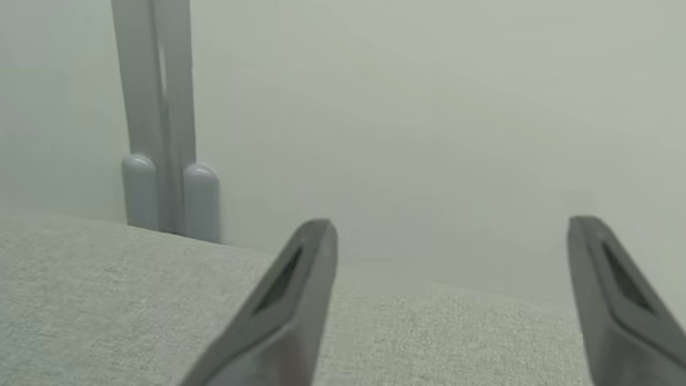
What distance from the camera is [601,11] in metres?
0.526

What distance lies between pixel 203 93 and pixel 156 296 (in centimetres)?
34.5

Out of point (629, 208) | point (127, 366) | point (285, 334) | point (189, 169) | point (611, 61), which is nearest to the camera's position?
point (285, 334)

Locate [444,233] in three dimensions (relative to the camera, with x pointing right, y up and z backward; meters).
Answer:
(0.120, -0.048, -0.682)

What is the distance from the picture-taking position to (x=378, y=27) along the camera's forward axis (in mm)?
571

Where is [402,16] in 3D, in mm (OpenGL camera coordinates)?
(58, 170, -561)

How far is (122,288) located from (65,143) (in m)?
0.421

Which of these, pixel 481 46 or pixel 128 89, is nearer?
pixel 481 46

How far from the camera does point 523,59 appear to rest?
0.562 meters

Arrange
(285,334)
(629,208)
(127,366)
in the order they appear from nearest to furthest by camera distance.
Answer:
(285,334), (127,366), (629,208)

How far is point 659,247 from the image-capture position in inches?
25.52

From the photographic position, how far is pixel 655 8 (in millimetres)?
516

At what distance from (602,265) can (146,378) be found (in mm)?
253

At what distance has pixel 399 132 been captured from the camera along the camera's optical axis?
24.62 inches

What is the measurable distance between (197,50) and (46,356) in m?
0.392

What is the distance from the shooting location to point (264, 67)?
2.016 ft

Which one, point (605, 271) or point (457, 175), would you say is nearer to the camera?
point (605, 271)

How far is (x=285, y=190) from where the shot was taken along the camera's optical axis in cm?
68.9

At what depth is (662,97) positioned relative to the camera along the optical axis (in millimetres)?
559

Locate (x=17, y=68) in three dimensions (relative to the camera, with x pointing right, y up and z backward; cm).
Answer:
(-34.1, 13.2, -66.6)

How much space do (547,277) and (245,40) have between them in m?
0.440

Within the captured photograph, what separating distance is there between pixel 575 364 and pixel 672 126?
0.363 metres

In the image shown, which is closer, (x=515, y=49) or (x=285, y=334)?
(x=285, y=334)
